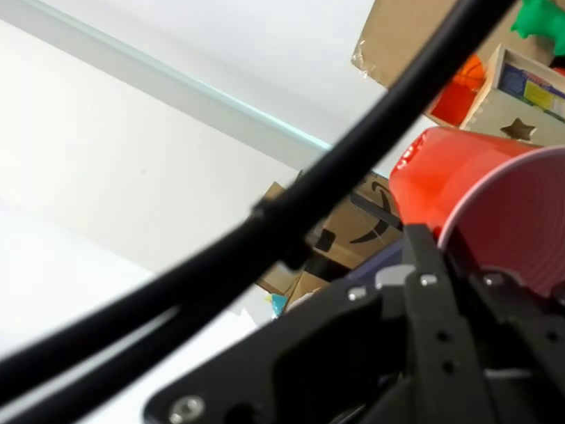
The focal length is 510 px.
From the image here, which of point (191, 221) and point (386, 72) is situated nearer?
point (386, 72)

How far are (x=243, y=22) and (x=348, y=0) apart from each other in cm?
34.3

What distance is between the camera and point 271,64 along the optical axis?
163.7 centimetres

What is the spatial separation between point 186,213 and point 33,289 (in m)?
1.025

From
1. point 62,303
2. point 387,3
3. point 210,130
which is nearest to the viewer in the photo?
point 387,3

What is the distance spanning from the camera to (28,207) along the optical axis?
195.3 cm

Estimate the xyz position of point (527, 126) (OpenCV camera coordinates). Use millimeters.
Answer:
(336, -118, 669)

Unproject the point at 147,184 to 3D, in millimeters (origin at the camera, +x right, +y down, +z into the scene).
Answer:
(-453, -95, 1785)

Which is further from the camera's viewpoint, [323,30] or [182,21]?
[182,21]

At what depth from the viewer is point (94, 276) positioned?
2236 mm

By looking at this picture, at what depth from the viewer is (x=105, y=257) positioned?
216.5 centimetres

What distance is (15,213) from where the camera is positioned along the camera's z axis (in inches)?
86.18

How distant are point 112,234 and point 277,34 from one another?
919 millimetres

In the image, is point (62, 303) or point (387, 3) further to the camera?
point (62, 303)

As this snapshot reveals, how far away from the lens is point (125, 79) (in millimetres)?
1681

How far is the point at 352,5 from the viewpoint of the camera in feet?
4.747

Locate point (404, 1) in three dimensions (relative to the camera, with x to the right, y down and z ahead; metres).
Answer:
(0.244, -0.422, 0.992)

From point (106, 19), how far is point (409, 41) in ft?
3.770

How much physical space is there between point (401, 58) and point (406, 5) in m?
0.106

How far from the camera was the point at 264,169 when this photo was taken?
165.1cm

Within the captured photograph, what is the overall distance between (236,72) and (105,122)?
458mm

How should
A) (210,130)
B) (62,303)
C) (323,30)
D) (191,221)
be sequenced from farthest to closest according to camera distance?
(62,303) > (191,221) > (210,130) > (323,30)

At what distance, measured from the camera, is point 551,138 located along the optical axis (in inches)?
26.18
